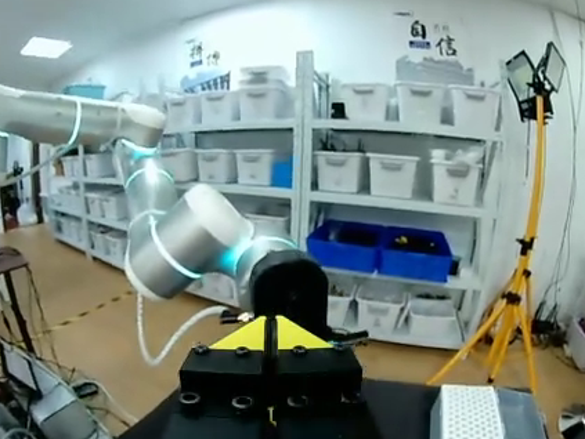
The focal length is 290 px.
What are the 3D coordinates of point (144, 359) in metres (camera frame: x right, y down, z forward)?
(-0.869, 0.850, 1.439)

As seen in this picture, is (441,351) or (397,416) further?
(441,351)

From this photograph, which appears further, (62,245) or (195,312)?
(62,245)

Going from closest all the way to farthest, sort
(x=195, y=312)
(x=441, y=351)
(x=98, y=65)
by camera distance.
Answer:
(x=441, y=351), (x=195, y=312), (x=98, y=65)

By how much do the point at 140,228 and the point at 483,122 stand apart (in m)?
1.633

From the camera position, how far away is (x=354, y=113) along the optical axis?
1.598m

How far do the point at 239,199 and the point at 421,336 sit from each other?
173.7 centimetres

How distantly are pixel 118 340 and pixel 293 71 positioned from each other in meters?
2.354

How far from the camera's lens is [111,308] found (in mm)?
1918

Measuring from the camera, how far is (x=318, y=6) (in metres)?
1.900

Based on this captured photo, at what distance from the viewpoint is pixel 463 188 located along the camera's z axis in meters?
1.355

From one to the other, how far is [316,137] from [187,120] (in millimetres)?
975

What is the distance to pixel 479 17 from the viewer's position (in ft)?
4.790

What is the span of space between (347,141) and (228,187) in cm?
87.6

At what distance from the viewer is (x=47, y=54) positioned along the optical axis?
2276mm

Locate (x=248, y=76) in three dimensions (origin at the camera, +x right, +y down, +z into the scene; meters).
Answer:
(-0.284, -0.954, 1.766)

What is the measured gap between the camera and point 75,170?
8.879 ft

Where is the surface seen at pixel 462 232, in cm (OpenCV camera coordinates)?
(124.0, 10.0, 186.7)

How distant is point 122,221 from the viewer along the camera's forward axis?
2466 mm

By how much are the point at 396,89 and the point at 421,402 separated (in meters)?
1.516

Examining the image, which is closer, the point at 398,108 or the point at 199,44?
the point at 398,108

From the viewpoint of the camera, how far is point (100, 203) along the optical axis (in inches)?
99.41

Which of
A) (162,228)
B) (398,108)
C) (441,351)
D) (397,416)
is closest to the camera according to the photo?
(162,228)
